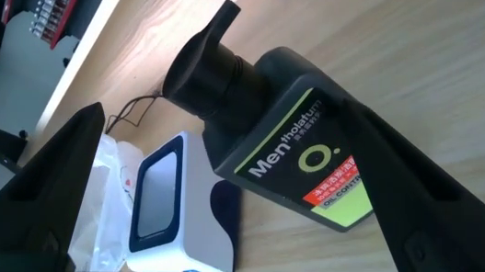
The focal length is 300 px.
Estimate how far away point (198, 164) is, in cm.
24.6
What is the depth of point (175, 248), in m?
0.208
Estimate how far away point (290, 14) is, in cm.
33.7
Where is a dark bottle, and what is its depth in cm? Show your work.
Location: (266, 105)
Edges: (236, 183), (322, 71)
Apparent size = sqrt((322 - 236)^2 + (183 - 71)^2) = 141 px
True size ≈ 6.0 cm
Distance = focal length * true size / apparent size = 300 * 6.0 / 141 = 12.8 cm
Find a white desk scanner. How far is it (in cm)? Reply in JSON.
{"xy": [186, 214], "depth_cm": 21.8}
